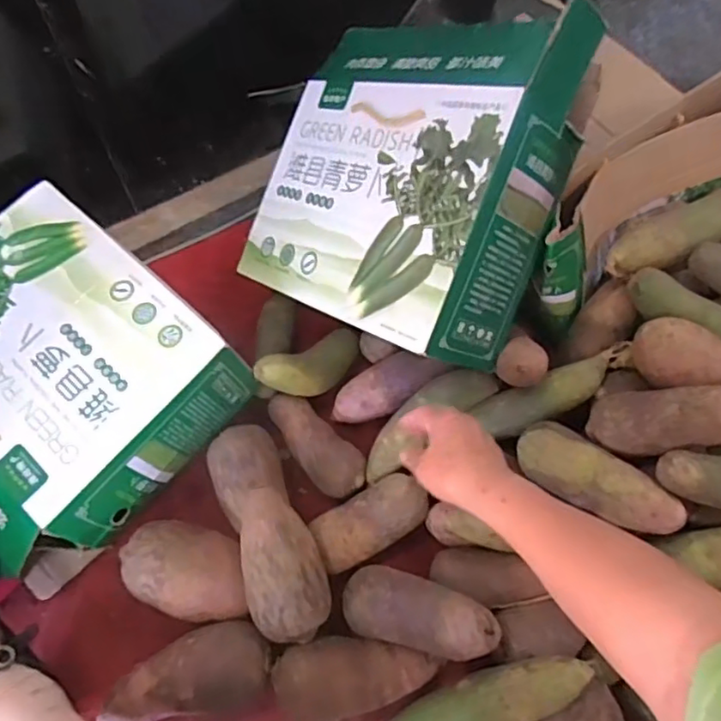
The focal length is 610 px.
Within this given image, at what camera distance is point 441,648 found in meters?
0.597

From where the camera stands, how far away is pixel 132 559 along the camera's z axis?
2.162ft

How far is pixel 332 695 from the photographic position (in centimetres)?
61.1

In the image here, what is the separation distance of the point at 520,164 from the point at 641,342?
0.247 meters

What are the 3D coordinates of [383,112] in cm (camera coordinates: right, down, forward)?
(2.6, -28.2, 69.6)

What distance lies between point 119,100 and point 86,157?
9.3 centimetres

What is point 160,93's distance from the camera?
2.835ft

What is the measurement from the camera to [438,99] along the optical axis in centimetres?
64.4

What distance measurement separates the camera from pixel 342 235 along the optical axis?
70.8 cm

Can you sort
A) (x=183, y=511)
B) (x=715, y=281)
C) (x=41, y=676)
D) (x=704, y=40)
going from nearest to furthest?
(x=41, y=676) < (x=715, y=281) < (x=183, y=511) < (x=704, y=40)

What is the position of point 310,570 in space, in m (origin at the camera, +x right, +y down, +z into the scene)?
(-0.051, 0.215, 0.632)

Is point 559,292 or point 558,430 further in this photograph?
point 559,292

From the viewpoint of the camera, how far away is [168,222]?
3.091 feet

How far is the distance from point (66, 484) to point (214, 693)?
0.259 m

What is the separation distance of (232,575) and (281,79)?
911 mm

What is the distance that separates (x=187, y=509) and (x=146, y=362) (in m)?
0.227

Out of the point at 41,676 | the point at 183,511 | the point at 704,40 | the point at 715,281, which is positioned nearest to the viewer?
the point at 41,676

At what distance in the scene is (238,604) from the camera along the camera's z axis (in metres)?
0.634

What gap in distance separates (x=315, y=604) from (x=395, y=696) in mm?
126

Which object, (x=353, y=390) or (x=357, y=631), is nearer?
(x=357, y=631)

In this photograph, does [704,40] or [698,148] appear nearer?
[698,148]

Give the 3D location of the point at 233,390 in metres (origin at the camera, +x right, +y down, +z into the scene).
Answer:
(-0.151, 0.035, 0.738)

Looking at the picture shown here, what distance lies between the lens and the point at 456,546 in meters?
0.692
